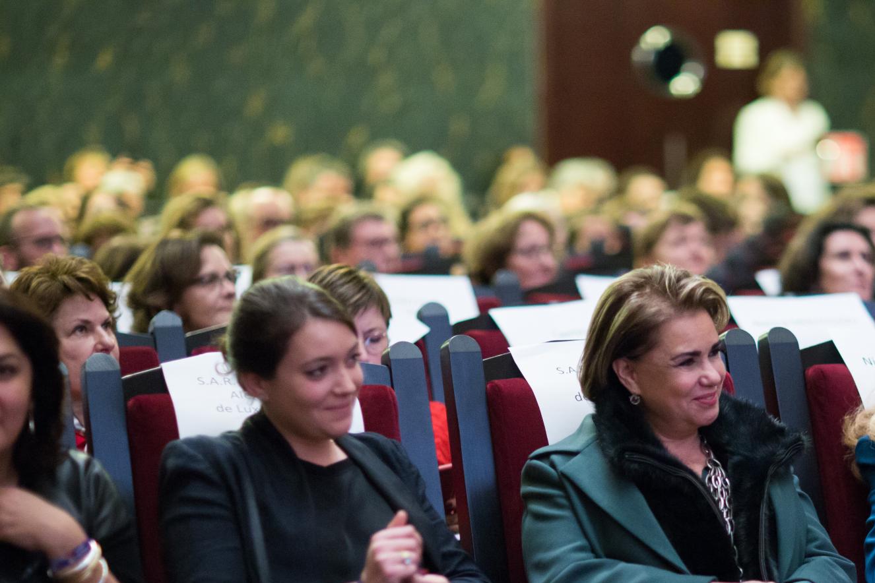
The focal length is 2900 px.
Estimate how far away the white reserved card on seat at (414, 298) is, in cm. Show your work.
Opposite edges: (373, 276), (479, 313)
Real size ≈ 33.4 cm
Apparent size = √((479 − 373)² + (313 − 276)²) = 112 px
Depth = focal length × real size / apparent size = 2900 × 33.4 / 112 = 864.8 cm
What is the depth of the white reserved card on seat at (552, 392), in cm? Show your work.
Opposite edges: (541, 342), (557, 442)
Real size ≈ 17.2 cm
Apparent size = √((557 − 541)² + (442 − 342)²) = 101 px
Depth = focal length × real size / apparent size = 2900 × 17.2 / 101 = 493.9 cm
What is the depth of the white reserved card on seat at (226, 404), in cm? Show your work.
Opposite edges: (173, 406), (358, 399)
Real size ≈ 28.6 cm
Apparent size = √((358 − 173)² + (406 − 399)²) = 185 px
Depth = focal length × real size / apparent size = 2900 × 28.6 / 185 = 448.3 cm
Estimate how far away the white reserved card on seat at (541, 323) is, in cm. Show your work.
Opposite edges: (488, 314), (595, 304)
Real size ≈ 25.7 cm
Apparent size = √((595 − 488)² + (314 − 304)²) = 107 px
Depth = focal length × real size / apparent size = 2900 × 25.7 / 107 = 696.5 cm
